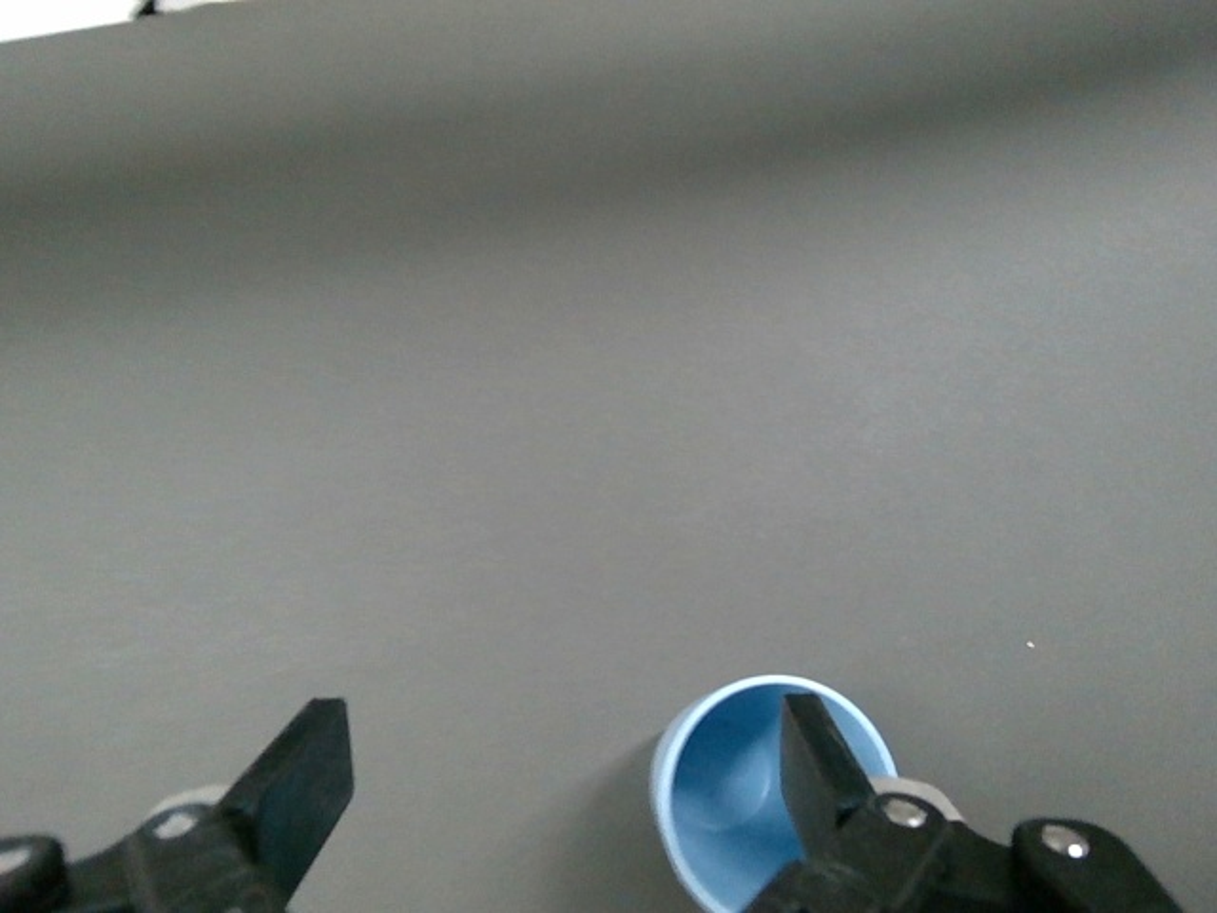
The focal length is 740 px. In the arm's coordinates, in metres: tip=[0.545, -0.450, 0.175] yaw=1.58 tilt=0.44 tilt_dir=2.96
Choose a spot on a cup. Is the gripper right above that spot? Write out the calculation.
Cup: pixel (729, 835)
Where the gripper would land: (560, 735)
Error right in the picture: about 0.073 m
Error up in the picture: about -0.043 m
Picture right, in the arm's axes = (cos(yaw), sin(yaw)) = (cos(1.58), sin(1.58)) = (-0.009, 1.000)
Picture up, in the arm's axes = (-sin(yaw), cos(yaw)) = (-1.000, -0.009)
Move = error right * picture right + error up * picture up = 0.073 * (-0.009, 1.000) + (-0.043) * (-1.000, -0.009) = (0.042, 0.073) m
New position = tip + move = (0.545, -0.450) + (0.042, 0.073) = (0.587, -0.377) m
Distance to move = sqrt(0.042^2 + 0.073^2) = 0.084 m
Lined up (within 0.02 m)? 0.084 >= 0.02, so no
